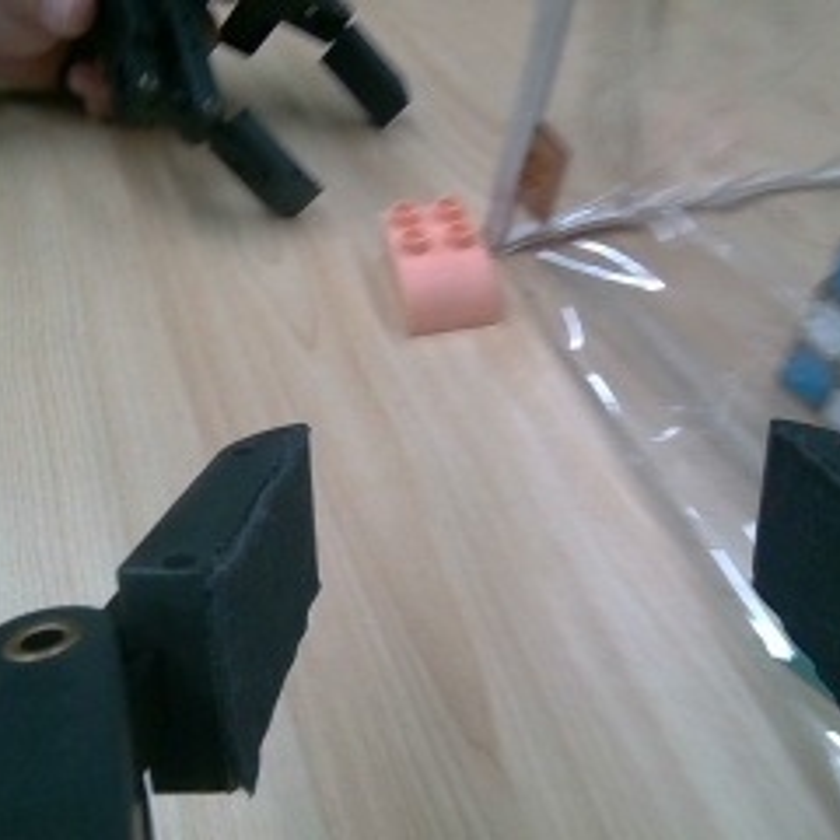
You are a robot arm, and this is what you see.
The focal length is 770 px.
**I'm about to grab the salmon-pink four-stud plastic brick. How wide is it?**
32mm

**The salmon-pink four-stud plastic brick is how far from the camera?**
254mm

